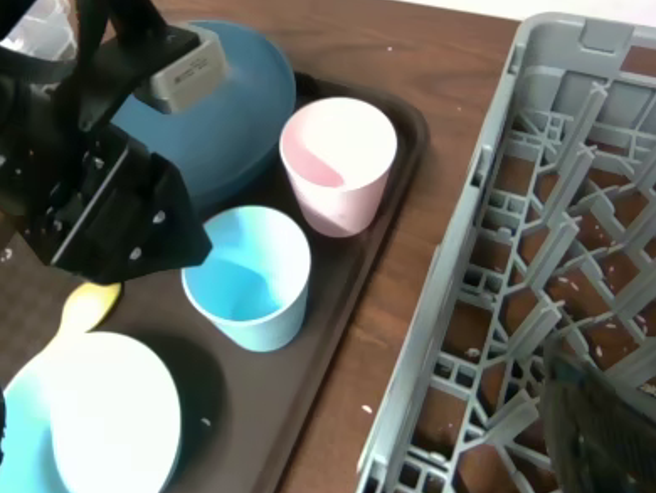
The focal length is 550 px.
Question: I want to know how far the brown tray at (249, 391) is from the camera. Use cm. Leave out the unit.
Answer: 36

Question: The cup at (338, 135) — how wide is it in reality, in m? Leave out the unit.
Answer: 0.07

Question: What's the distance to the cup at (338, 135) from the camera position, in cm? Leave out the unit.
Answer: 38

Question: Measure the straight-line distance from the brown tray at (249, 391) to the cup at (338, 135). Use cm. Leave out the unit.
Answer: 18

